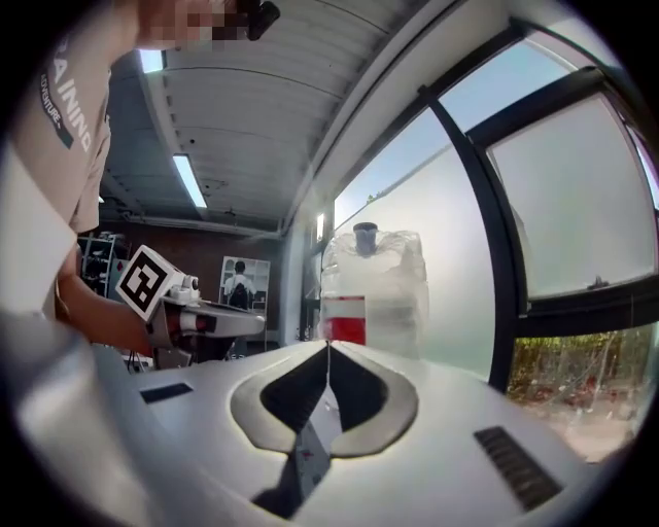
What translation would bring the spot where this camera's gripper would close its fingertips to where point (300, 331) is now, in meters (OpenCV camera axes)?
(-0.534, 1.131, 2.438)

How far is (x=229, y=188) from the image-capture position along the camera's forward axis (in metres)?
2.304

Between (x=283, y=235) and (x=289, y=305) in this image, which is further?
(x=283, y=235)

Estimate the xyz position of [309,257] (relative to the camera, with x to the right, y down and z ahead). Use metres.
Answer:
(-0.392, -0.108, 2.760)

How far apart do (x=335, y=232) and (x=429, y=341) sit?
1622mm

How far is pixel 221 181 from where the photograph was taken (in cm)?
210.5

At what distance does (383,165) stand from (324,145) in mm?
698

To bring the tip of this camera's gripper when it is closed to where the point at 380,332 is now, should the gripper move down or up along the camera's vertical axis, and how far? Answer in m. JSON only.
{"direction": "down", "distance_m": 0.079}

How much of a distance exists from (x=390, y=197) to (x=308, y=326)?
7.338ft

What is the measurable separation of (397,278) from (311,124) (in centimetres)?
190.6

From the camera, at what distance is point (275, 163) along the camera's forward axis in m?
1.878

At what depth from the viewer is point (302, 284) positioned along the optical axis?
274.8cm

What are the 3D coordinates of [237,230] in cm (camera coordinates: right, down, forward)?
(-209.6, -75.6, 312.2)

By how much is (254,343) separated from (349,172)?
3647 millimetres

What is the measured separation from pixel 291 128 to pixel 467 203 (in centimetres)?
183.2

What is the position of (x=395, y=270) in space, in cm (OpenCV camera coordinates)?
(13.1, 1.3, 30.2)

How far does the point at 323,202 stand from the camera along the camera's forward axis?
2.325 meters

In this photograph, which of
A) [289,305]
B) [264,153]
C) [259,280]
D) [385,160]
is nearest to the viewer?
[385,160]

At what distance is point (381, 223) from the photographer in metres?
1.197

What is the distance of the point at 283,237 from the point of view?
11.850ft

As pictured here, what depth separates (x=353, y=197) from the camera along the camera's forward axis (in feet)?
5.443

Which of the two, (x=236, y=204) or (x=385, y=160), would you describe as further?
(x=236, y=204)

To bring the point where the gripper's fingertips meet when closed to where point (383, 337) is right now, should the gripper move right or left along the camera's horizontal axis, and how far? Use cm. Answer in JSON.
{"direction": "right", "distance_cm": 10.7}

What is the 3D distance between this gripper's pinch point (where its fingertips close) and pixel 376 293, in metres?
0.207

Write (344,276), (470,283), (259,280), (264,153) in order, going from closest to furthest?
(344,276), (470,283), (264,153), (259,280)

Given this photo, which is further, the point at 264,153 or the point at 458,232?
the point at 264,153

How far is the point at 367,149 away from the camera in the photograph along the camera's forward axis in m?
1.370
